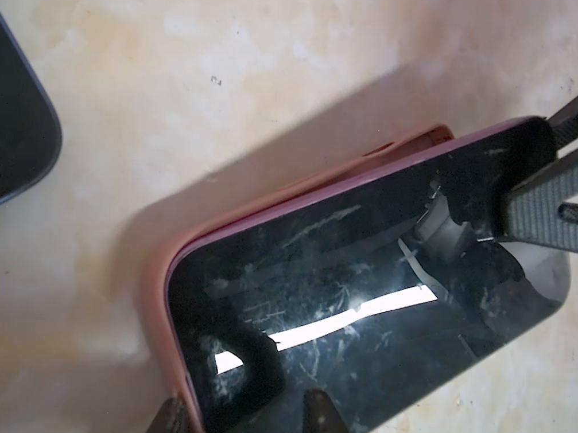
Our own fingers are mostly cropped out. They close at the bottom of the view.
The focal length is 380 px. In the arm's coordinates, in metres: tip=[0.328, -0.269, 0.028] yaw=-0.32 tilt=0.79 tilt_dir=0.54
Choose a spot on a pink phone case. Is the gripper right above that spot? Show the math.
Pink phone case: at (166, 258)
Going straight down, the gripper lands at: (230, 415)
Offset right in the image ≈ -0.017 m
Offset up in the image ≈ 0.038 m
Image right, in the arm's axes = (cos(yaw), sin(yaw)) = (cos(-0.32), sin(-0.32)) = (0.949, -0.315)
Image up, in the arm's axes = (-sin(yaw), cos(yaw)) = (0.315, 0.949)
Move = offset right × image right + offset up × image up = -0.017 × (0.949, -0.315) + 0.038 × (0.315, 0.949) = (-0.004, 0.041) m
New position = tip + move = (0.328, -0.269) + (-0.004, 0.041) = (0.324, -0.228) m
Distance to move = √((-0.004)² + 0.041²) = 0.041 m
Lined up (within 0.02 m)? 0.041 ≥ 0.02, so no
